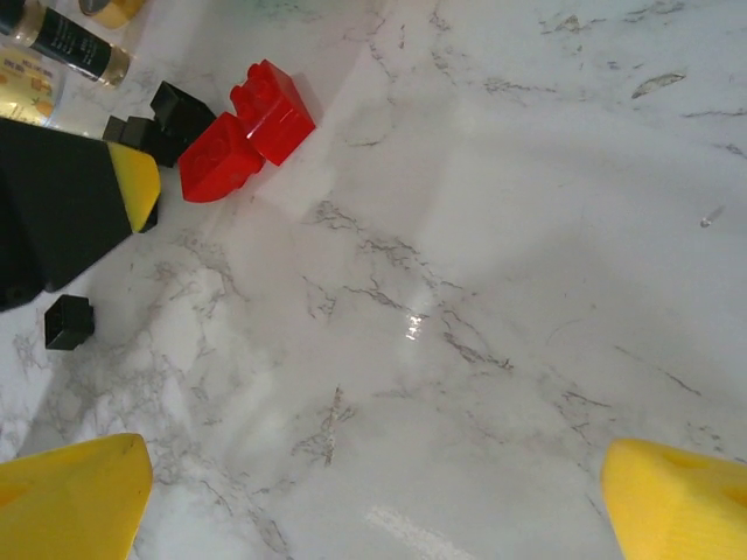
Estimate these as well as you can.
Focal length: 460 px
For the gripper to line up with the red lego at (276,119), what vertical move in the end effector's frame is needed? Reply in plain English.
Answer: The TCP, moving up or down in the tool frame to center on the red lego at (276,119), needs to go 5.0 cm up.
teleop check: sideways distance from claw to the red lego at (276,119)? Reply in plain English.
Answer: I need to move sideways to line up with the red lego at (276,119), and the move is 5.4 cm to the left.
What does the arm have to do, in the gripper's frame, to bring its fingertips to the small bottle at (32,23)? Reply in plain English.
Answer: To touch the small bottle at (32,23), the robot must shift its gripper 26.7 cm to the left, 10.7 cm up and 33.1 cm forward.
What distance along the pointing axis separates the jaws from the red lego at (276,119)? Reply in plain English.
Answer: The forward offset of the red lego at (276,119) from the gripper's fingertips along the gripper's axis is 18.4 cm.
